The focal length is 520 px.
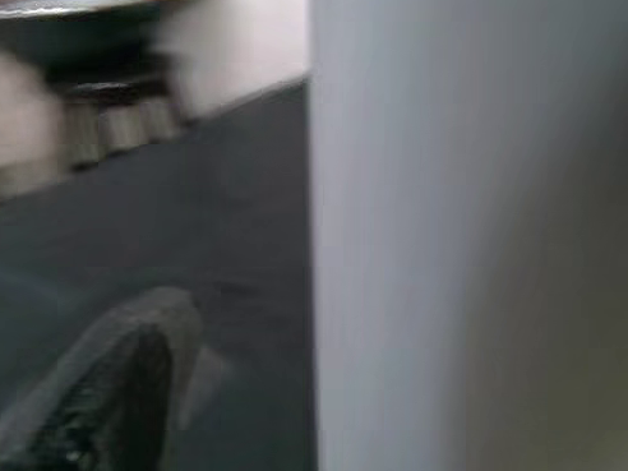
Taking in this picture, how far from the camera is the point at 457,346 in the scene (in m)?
0.046

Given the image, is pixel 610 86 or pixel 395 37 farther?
pixel 395 37

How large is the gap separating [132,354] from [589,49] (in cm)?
6.9

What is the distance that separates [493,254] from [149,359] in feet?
0.184

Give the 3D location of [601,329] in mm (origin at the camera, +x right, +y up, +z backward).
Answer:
(24, -8, -43)

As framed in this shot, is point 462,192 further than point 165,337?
No

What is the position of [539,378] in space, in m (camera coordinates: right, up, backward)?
(0.020, -0.012, -0.045)

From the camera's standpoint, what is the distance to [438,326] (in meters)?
0.046

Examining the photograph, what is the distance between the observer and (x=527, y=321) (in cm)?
4.3

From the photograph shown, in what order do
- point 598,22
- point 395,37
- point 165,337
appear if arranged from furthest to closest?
point 165,337 > point 395,37 > point 598,22

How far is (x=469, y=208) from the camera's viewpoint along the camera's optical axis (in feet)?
0.139

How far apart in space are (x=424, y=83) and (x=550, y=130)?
0.040ft

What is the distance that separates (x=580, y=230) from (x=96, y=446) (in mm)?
61

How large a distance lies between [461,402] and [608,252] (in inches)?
0.72

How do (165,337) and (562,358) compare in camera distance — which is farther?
(165,337)

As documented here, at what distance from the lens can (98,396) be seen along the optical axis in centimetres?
6.8

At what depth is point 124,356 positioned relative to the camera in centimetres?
7.6

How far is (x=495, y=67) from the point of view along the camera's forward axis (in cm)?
4.1

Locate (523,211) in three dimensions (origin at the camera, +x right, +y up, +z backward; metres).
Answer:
(0.017, 0.002, -0.041)

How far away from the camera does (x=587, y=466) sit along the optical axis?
4.6 centimetres

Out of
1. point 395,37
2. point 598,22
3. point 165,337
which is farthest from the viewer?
point 165,337

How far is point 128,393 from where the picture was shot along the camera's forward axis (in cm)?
7.2
